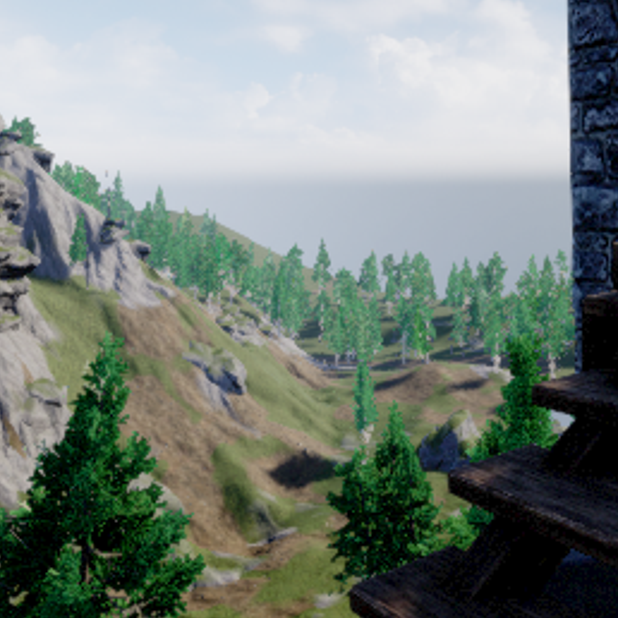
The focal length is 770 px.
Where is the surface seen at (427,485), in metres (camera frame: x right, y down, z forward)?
(7.54, 10.00, 47.91)

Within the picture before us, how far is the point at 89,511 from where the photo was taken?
14.6m

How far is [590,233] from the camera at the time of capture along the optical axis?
888 centimetres

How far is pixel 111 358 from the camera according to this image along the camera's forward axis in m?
13.9

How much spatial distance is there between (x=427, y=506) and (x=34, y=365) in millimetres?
56017

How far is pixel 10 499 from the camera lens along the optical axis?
3099 inches

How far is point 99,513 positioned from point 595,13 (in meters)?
10.8

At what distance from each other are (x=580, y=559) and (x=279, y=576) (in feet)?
251

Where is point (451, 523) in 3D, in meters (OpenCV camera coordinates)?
(3.58, 4.88, 19.17)

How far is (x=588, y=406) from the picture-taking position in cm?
219

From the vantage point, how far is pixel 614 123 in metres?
8.32

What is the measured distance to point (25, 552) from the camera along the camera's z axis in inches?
585

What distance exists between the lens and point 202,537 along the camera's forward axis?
89115 millimetres

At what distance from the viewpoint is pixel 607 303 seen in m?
2.30

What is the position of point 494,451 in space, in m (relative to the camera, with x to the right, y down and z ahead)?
(4.46, 3.21, 18.33)

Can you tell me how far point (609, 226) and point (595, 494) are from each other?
7335 millimetres
